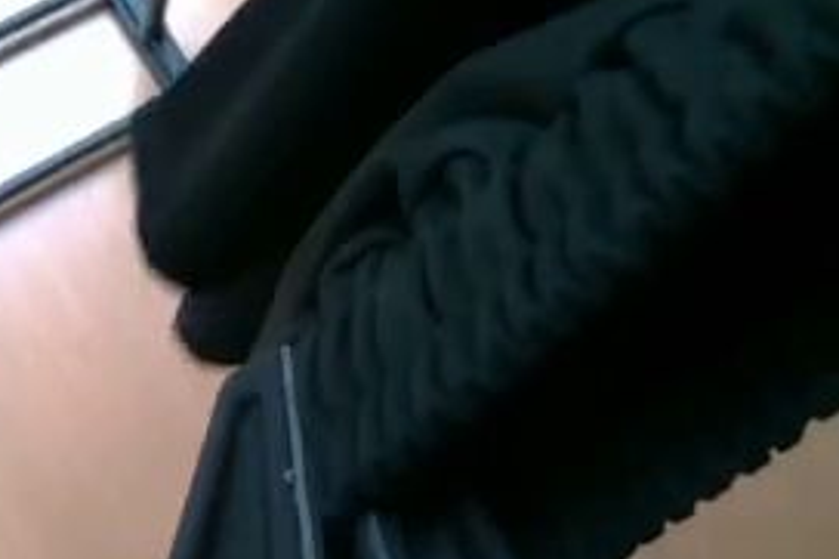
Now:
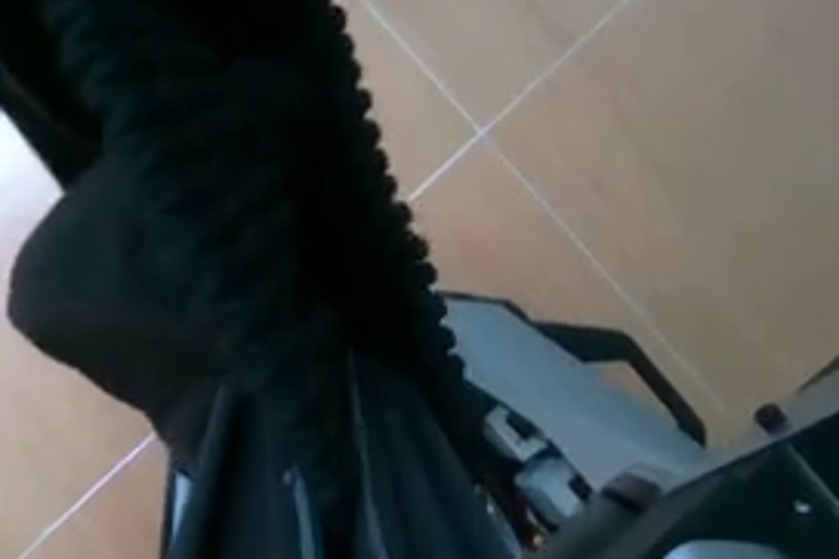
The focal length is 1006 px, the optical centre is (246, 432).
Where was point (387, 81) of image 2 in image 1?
hidden
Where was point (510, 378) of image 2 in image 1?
out of view
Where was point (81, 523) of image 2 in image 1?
out of view
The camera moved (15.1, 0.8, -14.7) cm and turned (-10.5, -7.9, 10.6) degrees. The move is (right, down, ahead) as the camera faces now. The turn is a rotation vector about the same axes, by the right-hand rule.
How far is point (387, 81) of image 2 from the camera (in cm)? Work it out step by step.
Match in image 1: hidden, so can't triangulate
Depth ≈ 142.7 cm
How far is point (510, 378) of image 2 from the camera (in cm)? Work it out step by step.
Match in image 1: out of view, so can't triangulate
Depth ≈ 110.6 cm
